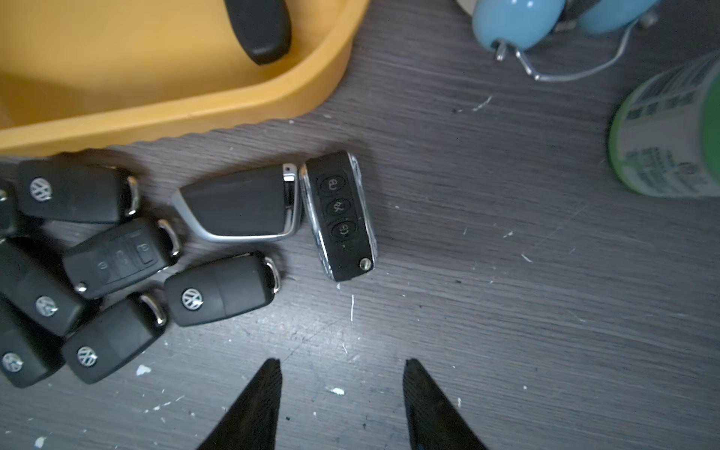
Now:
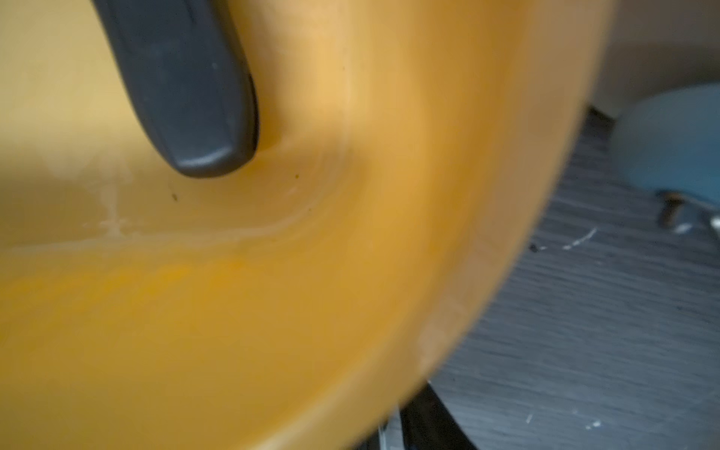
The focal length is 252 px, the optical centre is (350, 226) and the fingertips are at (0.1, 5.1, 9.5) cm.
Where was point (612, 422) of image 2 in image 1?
[520, 232]
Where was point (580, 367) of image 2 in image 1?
[494, 191]
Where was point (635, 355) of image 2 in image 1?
[528, 181]
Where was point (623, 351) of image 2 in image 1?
[519, 178]
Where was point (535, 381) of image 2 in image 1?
[466, 203]
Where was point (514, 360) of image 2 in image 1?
[450, 189]
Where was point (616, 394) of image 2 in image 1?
[520, 210]
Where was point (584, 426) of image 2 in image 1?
[502, 236]
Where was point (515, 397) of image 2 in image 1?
[454, 216]
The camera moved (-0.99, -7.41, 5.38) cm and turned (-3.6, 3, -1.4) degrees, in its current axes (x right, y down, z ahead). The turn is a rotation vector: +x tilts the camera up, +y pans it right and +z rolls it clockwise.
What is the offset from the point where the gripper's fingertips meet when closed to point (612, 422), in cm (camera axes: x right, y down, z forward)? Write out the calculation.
In image 1: (520, 232)
Lens distortion: small
Corrected for the turn = (520, 232) rotated by (3.6, -3, 1.4) degrees = (501, 220)
Shift in y = 220 - 422 = -202 px
Pixels from centre = 220 - 226 = -6 px
Depth = (focal length · move down - pixels from centre · move ahead) / shift = (252 · (-7.41) - (-6) · 5.38) / (-202) = (-1867.32 - (-32.28)) / (-202) = -1835.04 / (-202) = 9.1 cm
Right of the camera ≈ 9.5 cm
Down from the camera ≈ 6.6 cm
From the fingertips = (right, down, depth) - fingertips = (9.5, 6.6, 9.1) - (0.1, 5.1, 9.5) = (9.4, 1.5, -0.4) cm
Would closing now pinch that exact spot? no
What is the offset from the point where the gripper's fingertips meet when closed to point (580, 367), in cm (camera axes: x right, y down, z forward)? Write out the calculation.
In image 1: (494, 191)
Lens distortion: small
Corrected for the turn = (494, 191) rotated by (3.6, -3, 1.4) degrees = (479, 179)
Shift in y = 179 - 367 = -188 px
Pixels from centre = 179 - 226 = -47 px
Depth = (focal length · move down - pixels from centre · move ahead) / shift = (252 · (-7.41) - (-47) · 5.38) / (-188) = (-1867.32 - (-252.86)) / (-188) = -1614.46 / (-188) = 8.6 cm
Right of the camera ≈ 7.9 cm
Down from the camera ≈ 4.5 cm
From the fingertips = (right, down, depth) - fingertips = (7.9, 4.5, 8.6) - (0.1, 5.1, 9.5) = (7.8, -0.6, -0.9) cm
Would closing now pinch that exact spot? no
